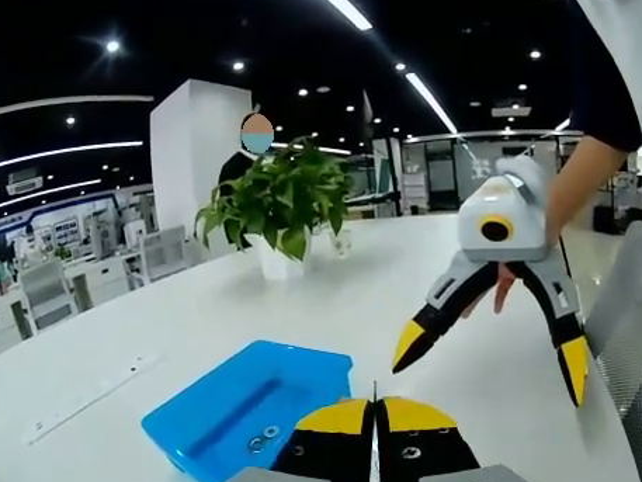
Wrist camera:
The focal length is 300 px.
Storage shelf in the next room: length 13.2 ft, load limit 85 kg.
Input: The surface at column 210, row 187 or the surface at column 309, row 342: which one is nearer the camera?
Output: The surface at column 309, row 342
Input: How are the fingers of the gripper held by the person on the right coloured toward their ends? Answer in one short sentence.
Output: The fingers are black with yellow tips.
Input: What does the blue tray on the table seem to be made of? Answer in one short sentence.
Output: The blue tray seems to be made of plastic.
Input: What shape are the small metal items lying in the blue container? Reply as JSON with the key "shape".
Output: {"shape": "ring"}
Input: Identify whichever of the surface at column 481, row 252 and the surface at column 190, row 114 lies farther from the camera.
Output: The surface at column 190, row 114
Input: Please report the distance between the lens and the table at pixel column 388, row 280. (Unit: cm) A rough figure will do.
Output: ~61 cm
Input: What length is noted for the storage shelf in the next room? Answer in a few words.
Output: 13.2 ft
